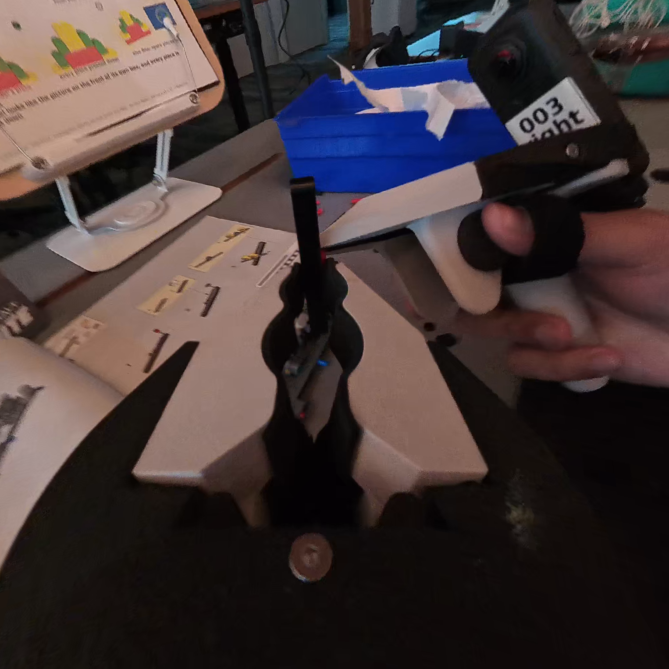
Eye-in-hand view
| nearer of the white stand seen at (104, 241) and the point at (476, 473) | The point at (476, 473) |
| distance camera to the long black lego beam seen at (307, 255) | 12.7 cm |
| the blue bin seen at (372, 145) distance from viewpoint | 41.1 cm |
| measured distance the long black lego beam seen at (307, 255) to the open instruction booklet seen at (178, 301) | 28.1 cm |
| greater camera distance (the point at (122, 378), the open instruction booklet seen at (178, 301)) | The open instruction booklet seen at (178, 301) |
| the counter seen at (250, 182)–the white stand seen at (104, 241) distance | 23.0 cm |
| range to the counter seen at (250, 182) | 53.8 cm |
